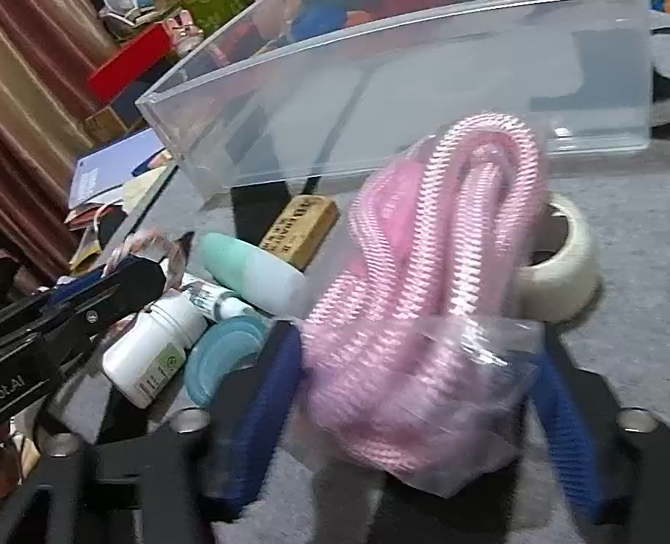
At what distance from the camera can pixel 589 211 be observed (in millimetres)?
145

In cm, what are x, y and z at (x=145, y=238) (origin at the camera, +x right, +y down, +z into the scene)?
(-8.2, -1.2, 18.4)

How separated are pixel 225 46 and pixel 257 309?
0.193 meters

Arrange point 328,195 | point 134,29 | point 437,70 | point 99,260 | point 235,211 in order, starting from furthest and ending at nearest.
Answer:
point 134,29
point 99,260
point 235,211
point 328,195
point 437,70

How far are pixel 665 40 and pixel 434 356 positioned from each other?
0.787 feet

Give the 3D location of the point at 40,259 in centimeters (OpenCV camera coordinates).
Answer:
(-119.1, -1.1, 155.1)

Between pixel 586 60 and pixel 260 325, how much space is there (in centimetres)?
15.1

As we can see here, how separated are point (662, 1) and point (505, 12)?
1.582 feet

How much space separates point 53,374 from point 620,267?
0.196m

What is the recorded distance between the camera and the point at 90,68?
1.554 meters

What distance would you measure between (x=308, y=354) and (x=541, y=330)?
0.057 meters

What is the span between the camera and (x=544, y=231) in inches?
4.86

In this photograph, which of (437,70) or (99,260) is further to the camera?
(99,260)

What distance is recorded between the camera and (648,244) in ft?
0.411

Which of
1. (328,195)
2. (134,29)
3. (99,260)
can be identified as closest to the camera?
(328,195)

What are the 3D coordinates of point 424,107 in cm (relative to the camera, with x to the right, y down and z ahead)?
(3.6, -6.7, 17.6)

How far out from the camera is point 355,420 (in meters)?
0.102

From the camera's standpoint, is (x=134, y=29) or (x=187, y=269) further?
(x=134, y=29)

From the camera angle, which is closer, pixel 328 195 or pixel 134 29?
pixel 328 195

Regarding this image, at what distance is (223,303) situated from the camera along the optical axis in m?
0.186

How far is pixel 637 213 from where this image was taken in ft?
0.440

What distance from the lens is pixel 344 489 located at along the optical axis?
12.5cm

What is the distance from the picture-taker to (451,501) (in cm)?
10.9
